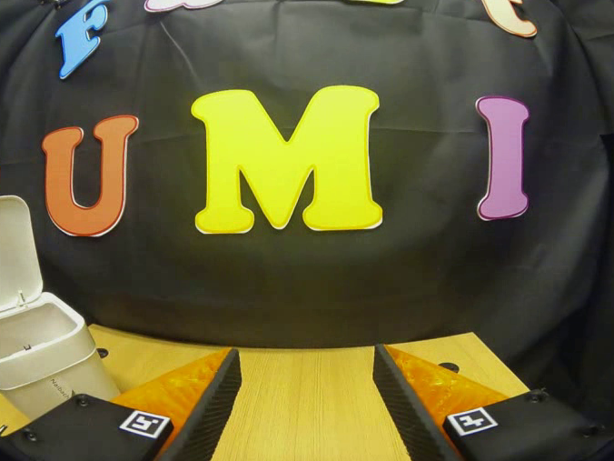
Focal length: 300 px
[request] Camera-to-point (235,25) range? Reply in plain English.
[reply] The camera is 570 millimeters from point (235,25).
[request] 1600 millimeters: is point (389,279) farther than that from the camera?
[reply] no
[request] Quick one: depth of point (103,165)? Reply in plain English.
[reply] Approximately 632 millimeters.
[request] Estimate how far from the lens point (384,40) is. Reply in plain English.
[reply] About 558 millimeters.
